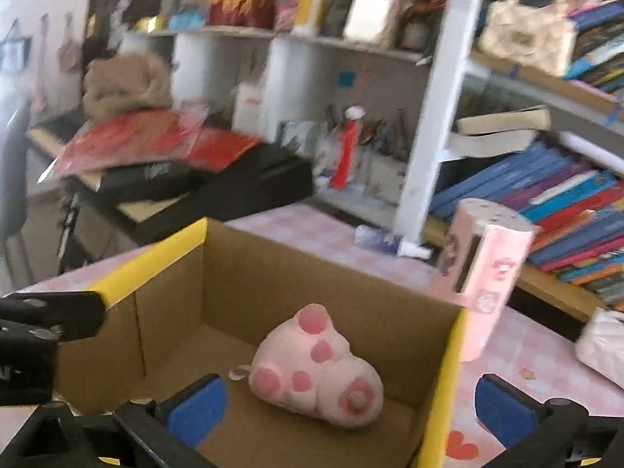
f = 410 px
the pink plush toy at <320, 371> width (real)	69 mm
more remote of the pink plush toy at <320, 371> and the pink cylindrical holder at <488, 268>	The pink cylindrical holder
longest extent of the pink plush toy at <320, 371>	100 mm
